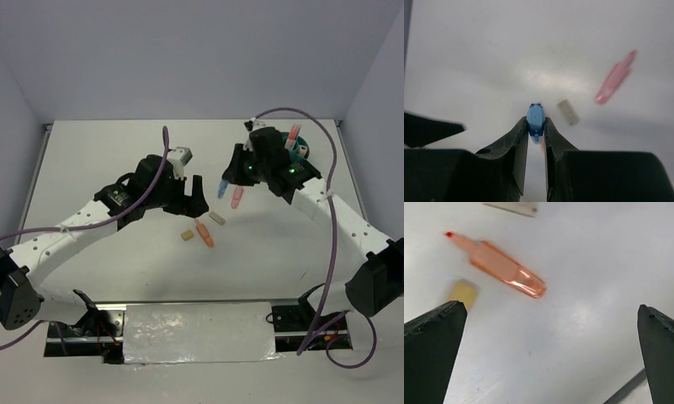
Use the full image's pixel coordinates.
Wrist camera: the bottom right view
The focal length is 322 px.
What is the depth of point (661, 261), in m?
0.42
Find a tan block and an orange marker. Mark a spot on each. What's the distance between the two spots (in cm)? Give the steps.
Tan block: at (463, 292), depth ≈ 30.5 cm
Orange marker: at (497, 266), depth ≈ 31.7 cm
Offset across the image ≈ 4.0 cm
Depth offset = 31.7 - 30.5 = 1.2 cm
Straight-line distance = sqrt(offset across the image^2 + depth offset^2) = sqrt(4.0^2 + 1.2^2) = 4.2 cm
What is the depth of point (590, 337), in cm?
37.6
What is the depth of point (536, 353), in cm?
34.9
